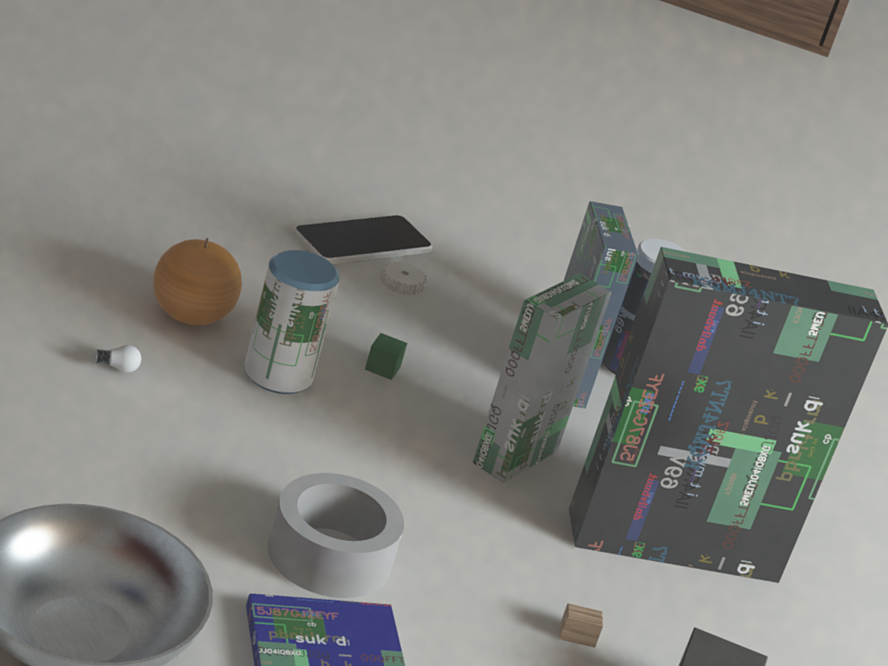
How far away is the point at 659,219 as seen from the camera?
245.4 centimetres

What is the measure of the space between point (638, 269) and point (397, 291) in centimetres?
25.6

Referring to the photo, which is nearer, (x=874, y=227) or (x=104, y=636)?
(x=104, y=636)

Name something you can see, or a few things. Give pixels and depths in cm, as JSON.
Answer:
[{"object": "box", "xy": [724, 415], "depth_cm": 179.0}]

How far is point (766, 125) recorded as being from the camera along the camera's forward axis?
2768 mm

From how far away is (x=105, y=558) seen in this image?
5.432 ft

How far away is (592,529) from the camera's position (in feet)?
6.07

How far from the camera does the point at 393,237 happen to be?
2238 mm

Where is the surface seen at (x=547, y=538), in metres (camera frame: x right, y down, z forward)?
(0.092, 0.182, 1.861)

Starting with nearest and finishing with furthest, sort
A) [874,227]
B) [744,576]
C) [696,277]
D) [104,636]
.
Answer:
1. [104,636]
2. [696,277]
3. [744,576]
4. [874,227]

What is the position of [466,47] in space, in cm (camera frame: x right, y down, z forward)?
(2.9, -37.3, 273.7)

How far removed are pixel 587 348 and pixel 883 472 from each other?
383 millimetres

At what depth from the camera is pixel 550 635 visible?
1746 mm

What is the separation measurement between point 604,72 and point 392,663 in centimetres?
131.2

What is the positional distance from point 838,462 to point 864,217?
0.59 metres

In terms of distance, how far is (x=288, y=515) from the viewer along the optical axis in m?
1.71

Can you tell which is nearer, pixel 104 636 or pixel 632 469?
pixel 104 636

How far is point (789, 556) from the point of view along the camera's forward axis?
187.5 cm
